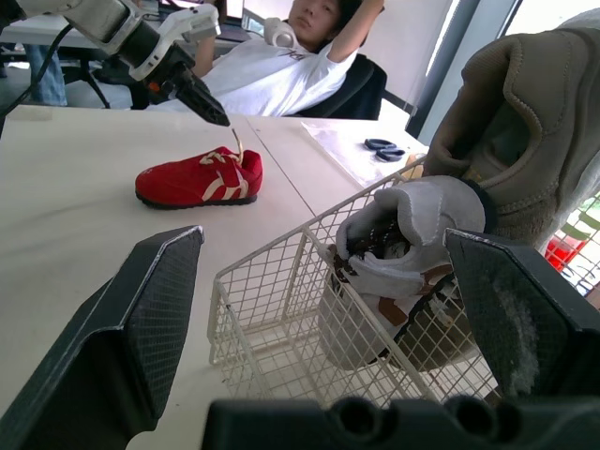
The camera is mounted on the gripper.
In reality, the red shoe at x=209, y=178 is sixty-six millimetres wide.
Lengthwise, the red shoe at x=209, y=178 comes in at around one hundred fifty-six millimetres.
Seen from the camera, the red shoe at x=209, y=178 lies at a depth of four hundred sixty-two millimetres.
